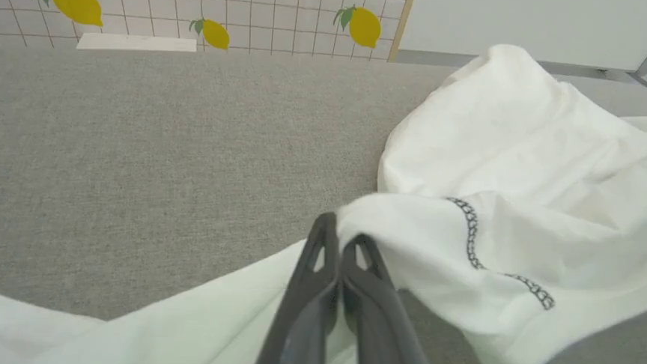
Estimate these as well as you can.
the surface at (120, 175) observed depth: 206 mm
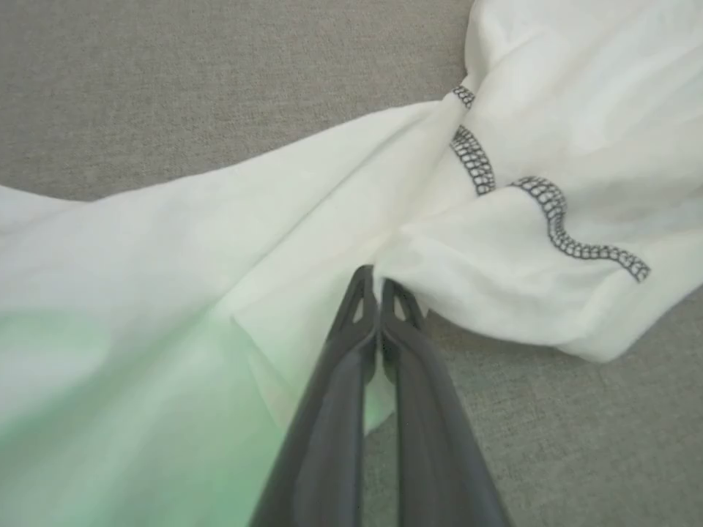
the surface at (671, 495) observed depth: 104 mm
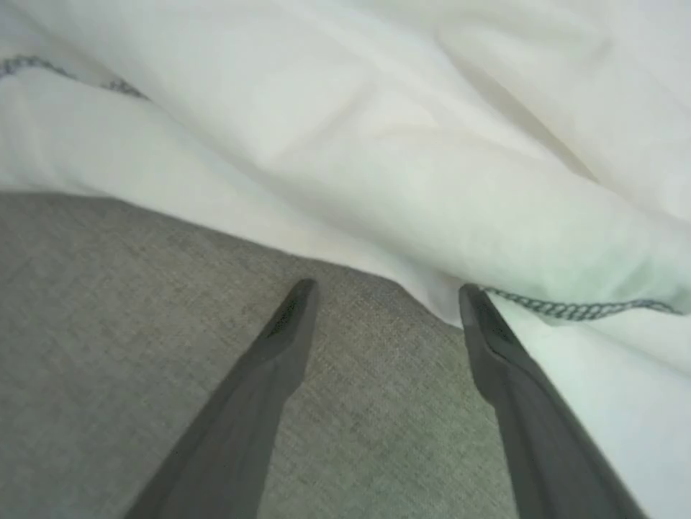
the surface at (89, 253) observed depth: 99 mm
